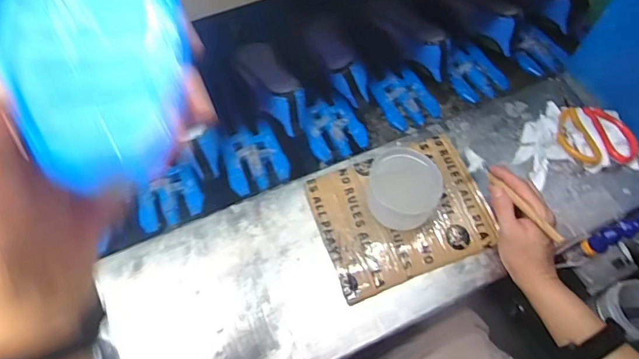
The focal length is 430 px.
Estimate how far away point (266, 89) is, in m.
0.690
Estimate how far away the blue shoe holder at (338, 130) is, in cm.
72.2
